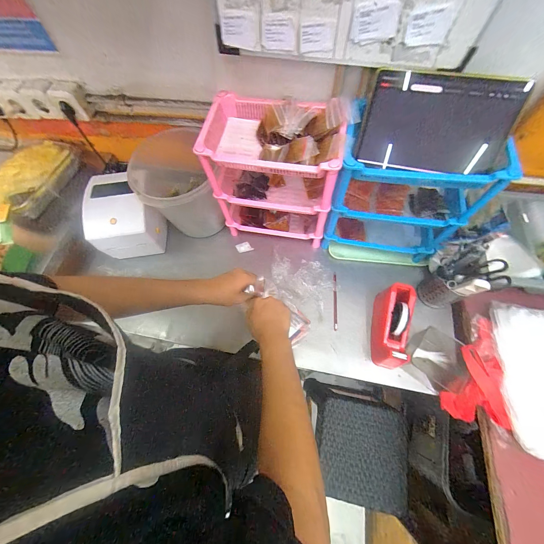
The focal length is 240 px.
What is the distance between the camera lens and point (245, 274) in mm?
493

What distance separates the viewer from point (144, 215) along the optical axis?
661mm

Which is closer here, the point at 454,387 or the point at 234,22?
the point at 234,22

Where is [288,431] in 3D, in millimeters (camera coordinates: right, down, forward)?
(21, 199, 294)

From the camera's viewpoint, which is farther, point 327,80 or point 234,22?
point 327,80

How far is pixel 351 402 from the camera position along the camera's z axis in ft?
2.63

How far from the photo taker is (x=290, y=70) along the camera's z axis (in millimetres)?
518

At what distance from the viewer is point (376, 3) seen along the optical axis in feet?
1.22

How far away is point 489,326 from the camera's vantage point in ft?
1.88

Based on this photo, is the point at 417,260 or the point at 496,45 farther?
the point at 417,260

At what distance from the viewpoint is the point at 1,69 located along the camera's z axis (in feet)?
2.06

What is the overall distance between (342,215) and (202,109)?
1.565 ft

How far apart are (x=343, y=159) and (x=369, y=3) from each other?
8.71 inches

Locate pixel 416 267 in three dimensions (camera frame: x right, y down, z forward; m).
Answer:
(0.427, -0.015, 0.701)

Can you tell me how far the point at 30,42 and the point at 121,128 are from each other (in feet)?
0.76

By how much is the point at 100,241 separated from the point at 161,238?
0.519 ft

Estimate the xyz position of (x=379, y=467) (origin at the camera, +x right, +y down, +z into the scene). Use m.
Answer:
(0.333, 0.606, 0.731)

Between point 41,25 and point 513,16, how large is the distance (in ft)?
3.10

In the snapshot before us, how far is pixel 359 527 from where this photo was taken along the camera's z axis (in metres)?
1.04

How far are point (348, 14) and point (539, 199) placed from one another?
0.67 m

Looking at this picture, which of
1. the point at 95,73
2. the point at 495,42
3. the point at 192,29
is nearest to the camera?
the point at 495,42

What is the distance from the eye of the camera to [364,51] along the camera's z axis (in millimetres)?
435

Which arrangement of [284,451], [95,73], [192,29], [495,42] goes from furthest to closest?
[95,73] > [192,29] > [495,42] > [284,451]
